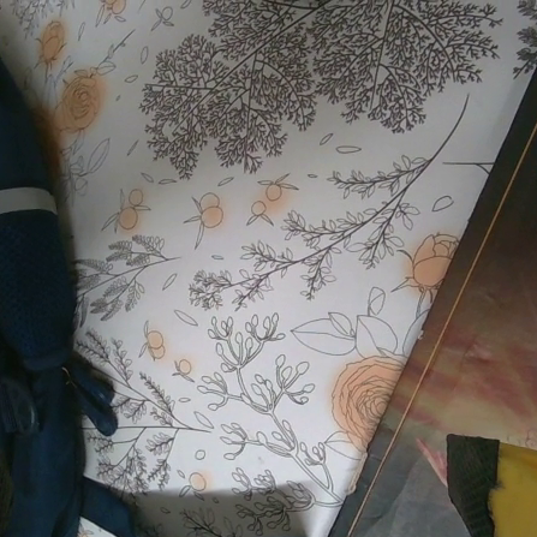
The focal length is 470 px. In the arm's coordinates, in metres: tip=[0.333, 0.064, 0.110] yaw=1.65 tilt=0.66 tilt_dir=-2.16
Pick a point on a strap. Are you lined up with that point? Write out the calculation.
Strap: at (22, 406)
Where the gripper would land, going straight down: (363, 370)
Error right in the picture ≈ -0.146 m
Error up in the picture ≈ -0.023 m
Picture right, in the arm's axes = (cos(yaw), sin(yaw)) = (cos(1.65), sin(1.65)) = (-0.079, 0.997)
Picture up, in the arm's axes = (-sin(yaw), cos(yaw)) = (-0.997, -0.079)
Move = error right × picture right + error up × picture up = -0.146 × (-0.079, 0.997) + (-0.023) × (-0.997, -0.079) = (0.034, -0.144) m
New position = tip + move = (0.333, 0.064) + (0.034, -0.144) = (0.367, -0.080) m
Length of the move = √(0.034² + (-0.144)²) = 0.148 m
Lined up (within 0.02 m)? 0.148 ≥ 0.02, so no
